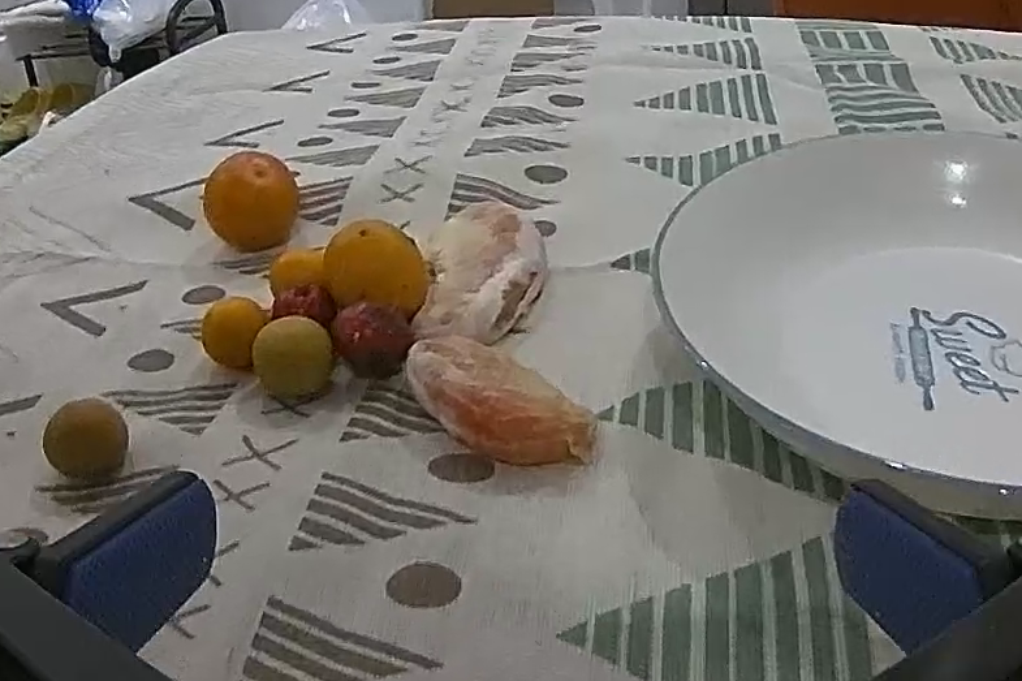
Q: the yellow-green fruit seen at (294, 352), width
(in centimetres)
A: Roughly 2.6 cm.
Q: the orange seen at (250, 193), width
(in centimetres)
A: Roughly 4.1 cm.
Q: What is the direct line distance between the yellow-green fruit seen at (294, 352) and the white plate seen at (1003, 327) (centimetres)?
A: Approximately 23.4 cm.
Q: Depth-wise, which is further back, the orange seen at (250, 193) or the peeled citrus segment seen at (504, 410)?
A: The orange is deeper.
